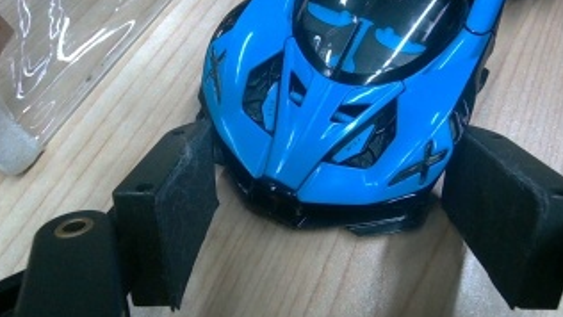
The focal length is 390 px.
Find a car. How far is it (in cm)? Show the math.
Pixel: (344, 75)
Opposite edges: (224, 21), (474, 96)
Size in the image = √((474 - 224)² + (96 - 21)²) = 261 px
Actual size ≈ 6.2 cm
Distance = focal length × actual size / size in the image = 390 × 6.2 / 261 = 9.3 cm
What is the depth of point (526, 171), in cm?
6.7
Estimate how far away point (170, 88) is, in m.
0.120
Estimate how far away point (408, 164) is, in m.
0.082
